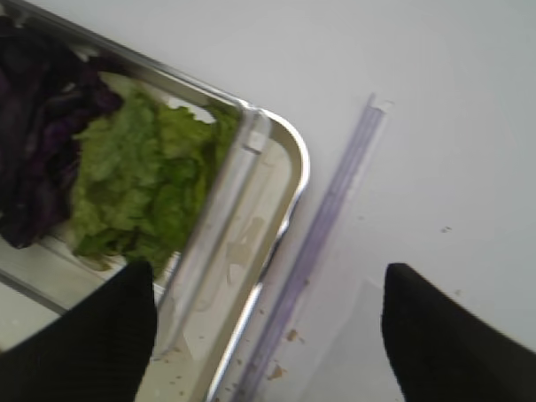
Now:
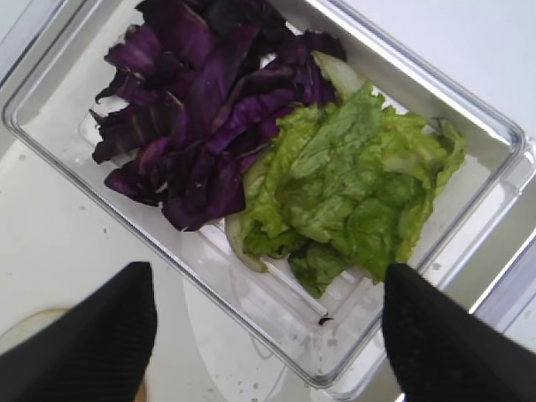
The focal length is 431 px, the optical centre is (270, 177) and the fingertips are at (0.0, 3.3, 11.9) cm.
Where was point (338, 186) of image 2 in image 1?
[132, 180]
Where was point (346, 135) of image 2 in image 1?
[128, 136]
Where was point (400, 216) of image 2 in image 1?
[184, 193]
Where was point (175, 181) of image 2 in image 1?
[6, 207]
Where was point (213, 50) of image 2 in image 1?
[10, 88]
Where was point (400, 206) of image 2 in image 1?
[182, 185]
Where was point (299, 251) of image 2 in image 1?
[130, 244]
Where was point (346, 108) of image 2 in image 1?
[123, 113]
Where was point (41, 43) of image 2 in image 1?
out of view
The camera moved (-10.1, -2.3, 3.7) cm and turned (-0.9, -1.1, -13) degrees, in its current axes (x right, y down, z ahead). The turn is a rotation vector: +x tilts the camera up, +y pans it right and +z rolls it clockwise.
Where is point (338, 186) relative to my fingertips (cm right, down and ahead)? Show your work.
Same point in image 1: (132, 180)
Lens distortion: small
Corrected for the turn = (132, 180) rotated by (0.9, 1.1, 13) degrees = (145, 143)
Disparity in x = 145 - 338 = -193 px
Pixels from centre = 145 - 270 = -125 px
Depth = (focal length * move right - pixels from centre * move ahead) / disparity = (431 * (-10.1) - (-125) * 3.7) / (-193) = (-4353.1 - (-462.5)) / (-193) = -3890.6 / (-193) = 20.2 cm
Right of the camera = (x - centre x) * depth / focal length = (338 - 270) * 20.2 / 431 = 3.2 cm
Down from the camera = (y - centre y) * depth / focal length = (186 - 177) * 20.2 / 431 = 0.4 cm
Offset = (right, down, depth) - fingertips = (3.2, 0.4, 20.2) - (0.0, 3.3, 11.9) = (3.2, -2.9, 8.3) cm
Between the fingers? no
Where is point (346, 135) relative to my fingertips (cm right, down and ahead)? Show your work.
Same point in image 1: (128, 136)
Lens distortion: small
Corrected for the turn = (128, 136) rotated by (0.9, 1.1, 13) degrees = (150, 100)
Disparity in x = 150 - 346 = -196 px
Pixels from centre = 150 - 270 = -120 px
Depth = (focal length * move right - pixels from centre * move ahead) / disparity = (431 * (-10.1) - (-120) * 3.7) / (-196) = (-4353.1 - (-444)) / (-196) = -3909.1 / (-196) = 19.9 cm
Right of the camera = (x - centre x) * depth / focal length = (346 - 270) * 19.9 / 431 = 3.5 cm
Down from the camera = (y - centre y) * depth / focal length = (135 - 177) * 19.9 / 431 = -1.9 cm
Offset = (right, down, depth) - fingertips = (3.5, -1.9, 19.9) - (0.0, 3.3, 11.9) = (3.5, -5.2, 8.0) cm
Between the fingers? no
